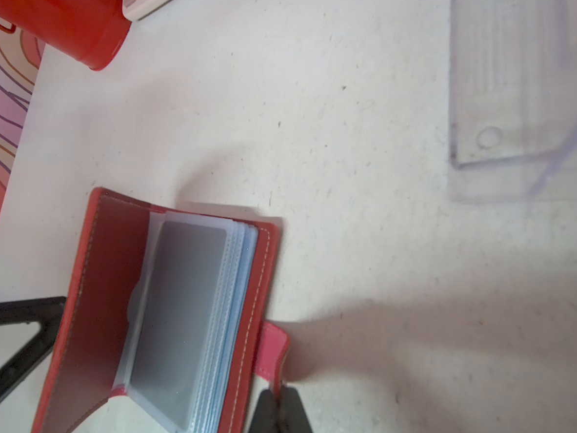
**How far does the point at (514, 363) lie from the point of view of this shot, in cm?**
10cm

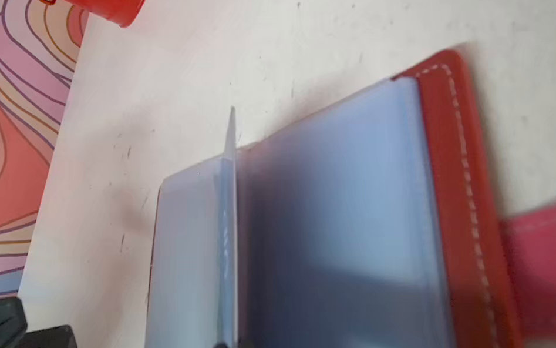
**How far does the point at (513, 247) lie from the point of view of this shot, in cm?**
9cm

